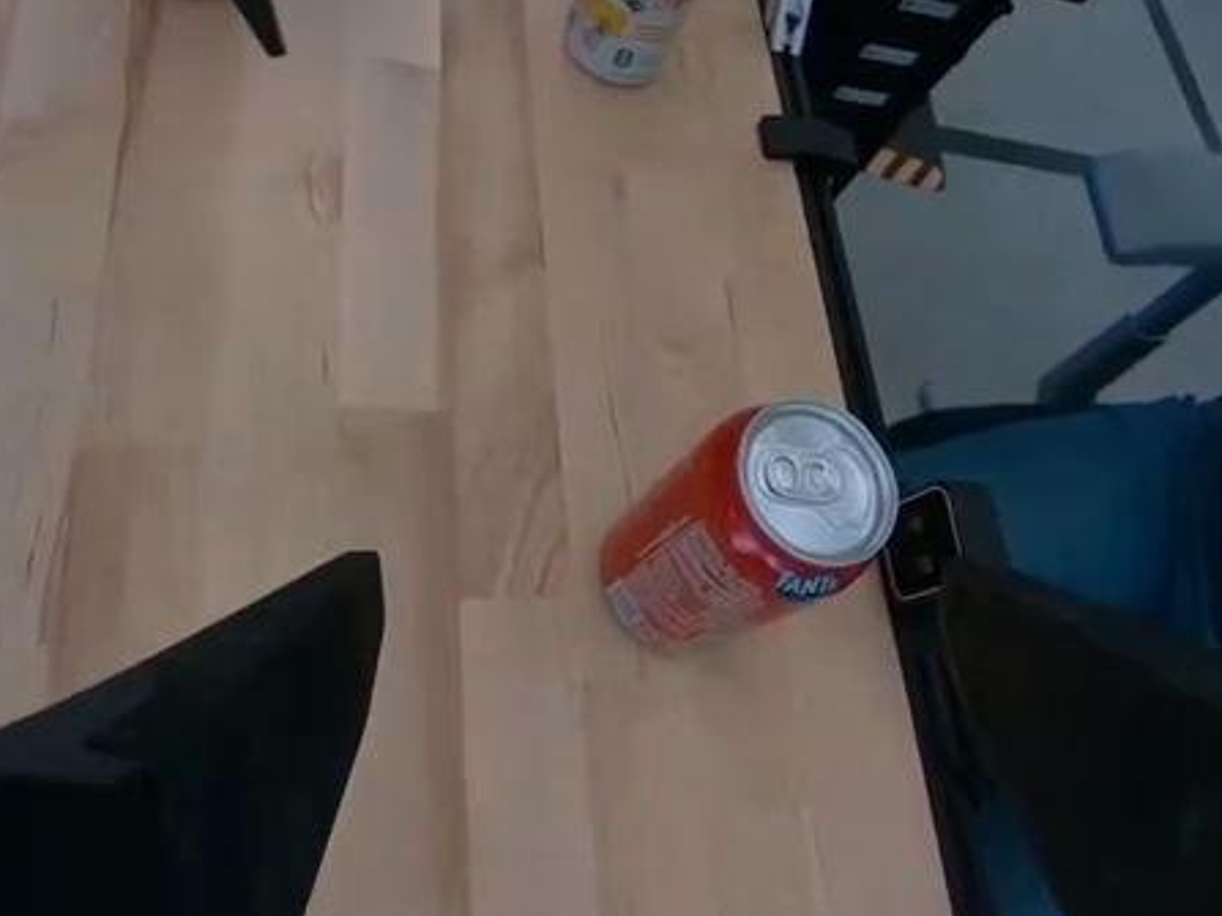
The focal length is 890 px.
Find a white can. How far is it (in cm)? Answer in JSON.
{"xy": [616, 4], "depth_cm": 43.0}
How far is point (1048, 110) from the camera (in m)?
2.039
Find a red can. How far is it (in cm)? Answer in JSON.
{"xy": [750, 534], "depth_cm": 26.2}
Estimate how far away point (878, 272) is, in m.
1.668
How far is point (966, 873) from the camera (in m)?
0.367
